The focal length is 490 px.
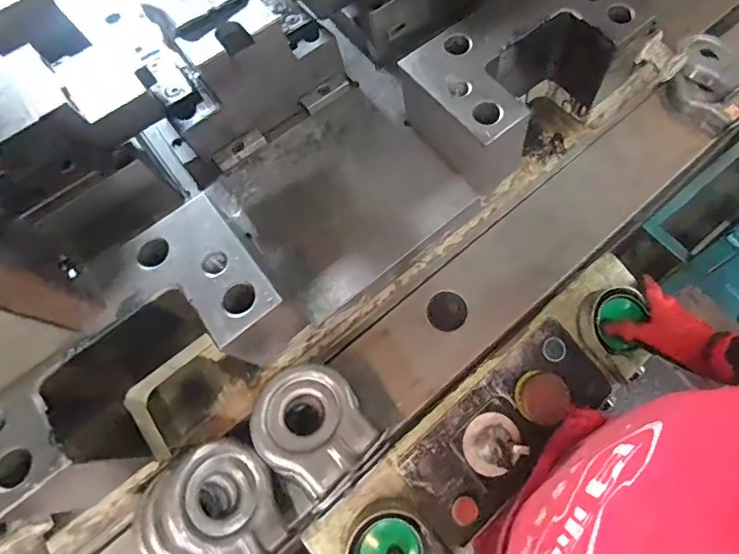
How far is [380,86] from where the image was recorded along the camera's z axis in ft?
1.90

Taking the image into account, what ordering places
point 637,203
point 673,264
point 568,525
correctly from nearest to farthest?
point 568,525
point 637,203
point 673,264

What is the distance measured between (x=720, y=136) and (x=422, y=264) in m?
0.47

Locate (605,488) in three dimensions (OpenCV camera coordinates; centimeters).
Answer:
(13.9, 12.3, 28.6)

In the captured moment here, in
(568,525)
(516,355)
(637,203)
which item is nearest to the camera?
(568,525)

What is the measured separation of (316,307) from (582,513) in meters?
0.30

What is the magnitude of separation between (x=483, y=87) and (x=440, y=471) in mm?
421

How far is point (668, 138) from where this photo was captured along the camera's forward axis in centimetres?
64.2

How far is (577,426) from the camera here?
44.8 centimetres

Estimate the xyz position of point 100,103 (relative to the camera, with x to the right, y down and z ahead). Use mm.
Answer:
(-252, -168, 487)

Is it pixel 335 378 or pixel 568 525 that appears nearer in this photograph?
pixel 568 525

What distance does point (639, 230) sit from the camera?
1.03 metres

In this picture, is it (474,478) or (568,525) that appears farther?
(474,478)

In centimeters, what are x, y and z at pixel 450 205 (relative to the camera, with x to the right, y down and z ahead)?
(8.8, -7.7, 50.7)

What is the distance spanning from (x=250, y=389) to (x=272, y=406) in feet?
0.28

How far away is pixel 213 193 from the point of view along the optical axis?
561 mm

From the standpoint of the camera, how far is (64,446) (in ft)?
1.31

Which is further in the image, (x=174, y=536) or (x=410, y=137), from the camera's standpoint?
(x=410, y=137)

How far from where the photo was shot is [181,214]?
444 millimetres

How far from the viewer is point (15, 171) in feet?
1.50

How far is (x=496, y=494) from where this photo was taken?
1.818 feet

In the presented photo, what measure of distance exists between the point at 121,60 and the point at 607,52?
518mm

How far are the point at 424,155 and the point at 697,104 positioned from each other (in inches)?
17.03
